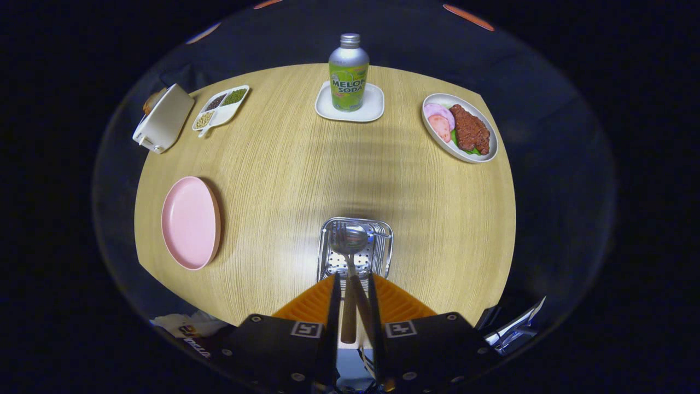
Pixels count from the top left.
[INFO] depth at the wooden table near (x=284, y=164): 0.29 meters.
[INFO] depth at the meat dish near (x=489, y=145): 0.29 meters.
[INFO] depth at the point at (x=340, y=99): 0.26 meters.
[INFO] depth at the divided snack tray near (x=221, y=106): 0.29 meters.
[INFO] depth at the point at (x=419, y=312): 0.08 meters.
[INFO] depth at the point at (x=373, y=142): 0.30 meters.
